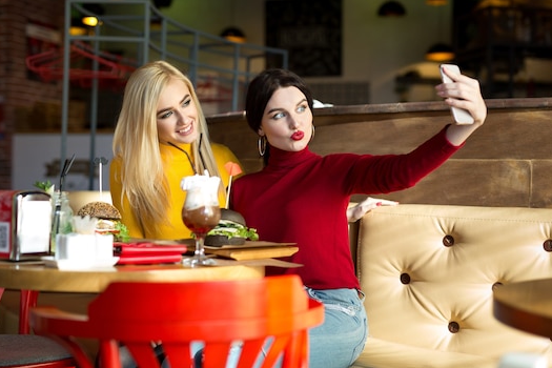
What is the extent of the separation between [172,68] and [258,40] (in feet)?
29.4

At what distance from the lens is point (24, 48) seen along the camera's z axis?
8.93 metres

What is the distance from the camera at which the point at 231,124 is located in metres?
3.19

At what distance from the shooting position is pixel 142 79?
97.6 inches

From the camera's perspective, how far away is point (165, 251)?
5.51 feet

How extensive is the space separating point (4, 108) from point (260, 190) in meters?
7.18

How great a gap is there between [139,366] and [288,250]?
2.44ft

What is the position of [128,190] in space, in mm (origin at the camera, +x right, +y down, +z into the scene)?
(-451, 21, 2423)

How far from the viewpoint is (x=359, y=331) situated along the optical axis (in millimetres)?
1990

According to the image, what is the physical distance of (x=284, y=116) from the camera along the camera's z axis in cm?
224

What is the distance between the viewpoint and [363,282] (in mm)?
2454

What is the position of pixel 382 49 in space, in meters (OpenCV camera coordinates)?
(1.46, -1.85, 10.99)

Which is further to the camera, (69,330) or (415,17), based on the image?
(415,17)

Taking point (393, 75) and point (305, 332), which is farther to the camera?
point (393, 75)

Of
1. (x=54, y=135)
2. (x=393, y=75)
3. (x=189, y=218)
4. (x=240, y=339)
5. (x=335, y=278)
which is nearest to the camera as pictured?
(x=240, y=339)

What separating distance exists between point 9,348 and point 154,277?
0.67 m

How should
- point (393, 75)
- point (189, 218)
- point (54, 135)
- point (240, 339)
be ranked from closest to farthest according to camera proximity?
point (240, 339) < point (189, 218) < point (54, 135) < point (393, 75)

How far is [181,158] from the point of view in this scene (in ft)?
8.40

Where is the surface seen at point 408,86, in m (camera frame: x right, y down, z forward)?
(1.78, -1.30, 10.69)

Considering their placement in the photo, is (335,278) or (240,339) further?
(335,278)

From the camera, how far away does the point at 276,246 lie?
1874 mm

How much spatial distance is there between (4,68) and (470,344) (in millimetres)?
7623

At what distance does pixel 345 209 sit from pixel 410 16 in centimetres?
922
